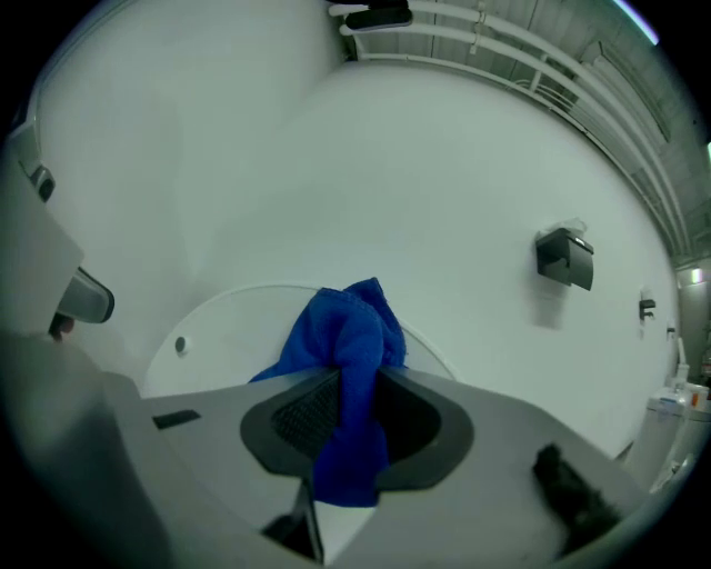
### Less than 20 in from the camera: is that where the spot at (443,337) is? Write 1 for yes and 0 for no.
1

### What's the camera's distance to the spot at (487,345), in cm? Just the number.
31.8

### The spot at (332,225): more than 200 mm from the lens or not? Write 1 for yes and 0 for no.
1

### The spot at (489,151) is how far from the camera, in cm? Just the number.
41.1

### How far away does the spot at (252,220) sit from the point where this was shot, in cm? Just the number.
44.3

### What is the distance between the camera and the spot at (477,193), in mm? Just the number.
386

